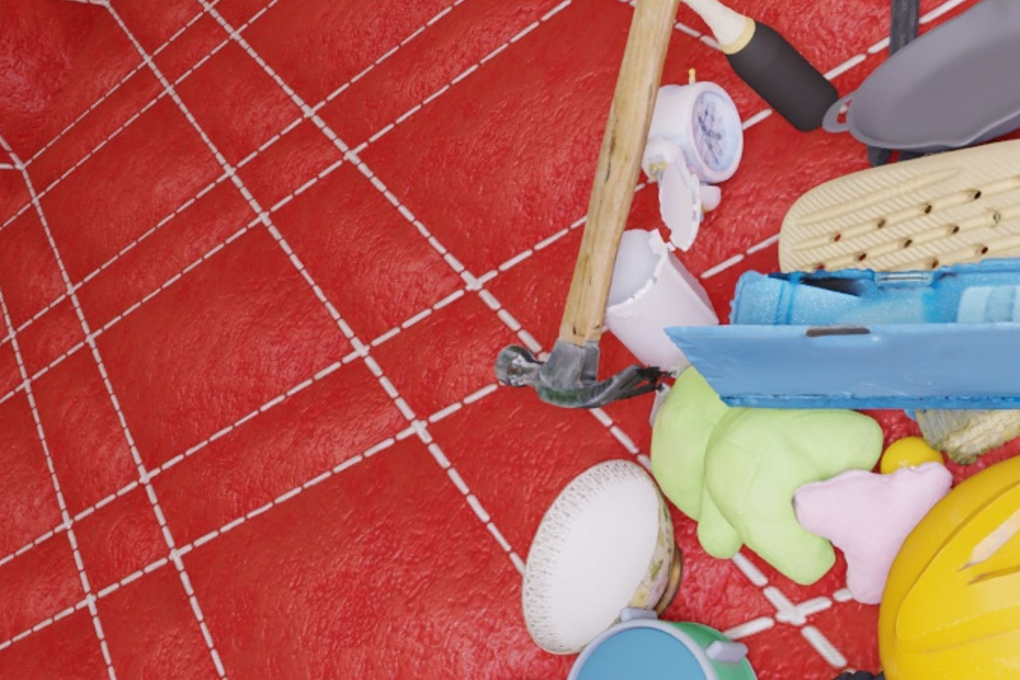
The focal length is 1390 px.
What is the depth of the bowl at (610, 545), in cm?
99.3
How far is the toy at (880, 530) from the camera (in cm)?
84.6
